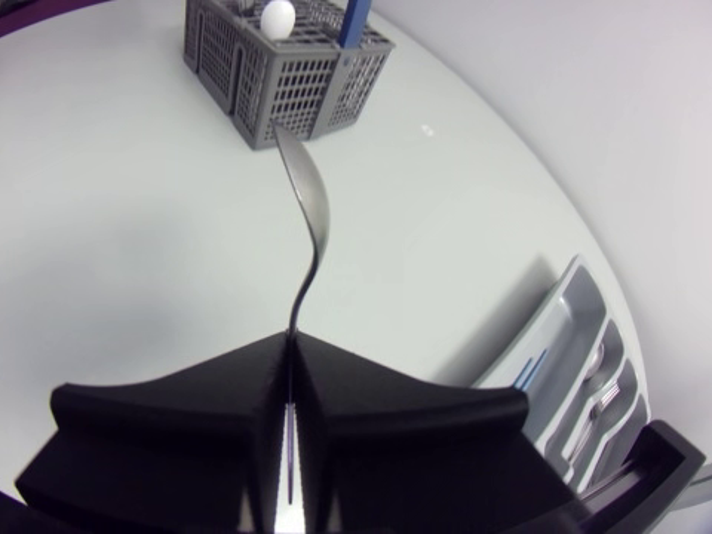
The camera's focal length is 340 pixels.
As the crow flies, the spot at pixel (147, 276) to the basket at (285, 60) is 201 mm.
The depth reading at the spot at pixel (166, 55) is 338 mm.
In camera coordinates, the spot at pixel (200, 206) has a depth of 261 mm.
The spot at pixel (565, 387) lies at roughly 275 mm from the camera.
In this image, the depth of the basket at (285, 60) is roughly 224 mm.
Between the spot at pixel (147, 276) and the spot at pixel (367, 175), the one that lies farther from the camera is the spot at pixel (367, 175).
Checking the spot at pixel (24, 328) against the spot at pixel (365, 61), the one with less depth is the spot at pixel (24, 328).
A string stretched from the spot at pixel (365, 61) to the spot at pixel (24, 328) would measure 377 mm.
